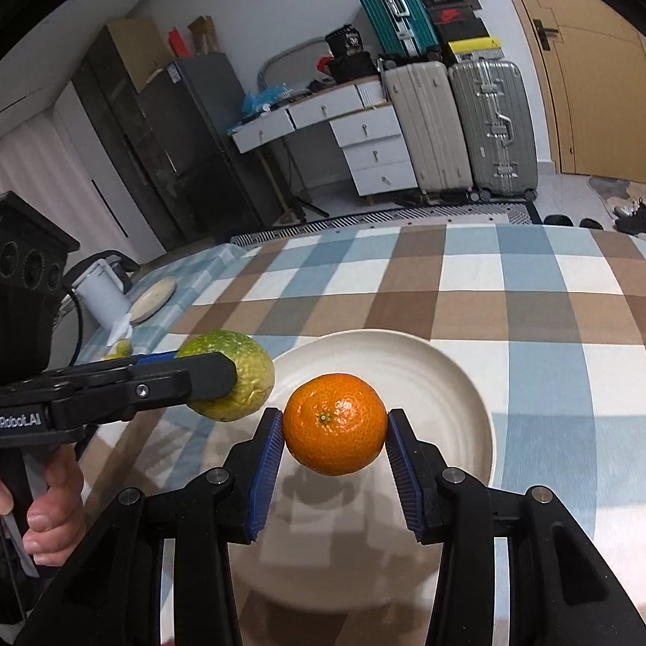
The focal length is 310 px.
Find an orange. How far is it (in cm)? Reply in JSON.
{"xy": [335, 423], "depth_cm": 10.9}
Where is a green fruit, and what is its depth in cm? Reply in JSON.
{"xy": [244, 382], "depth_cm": 14.1}
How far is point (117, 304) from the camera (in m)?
0.880
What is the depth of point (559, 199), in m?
1.183
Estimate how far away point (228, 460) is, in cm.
8.8
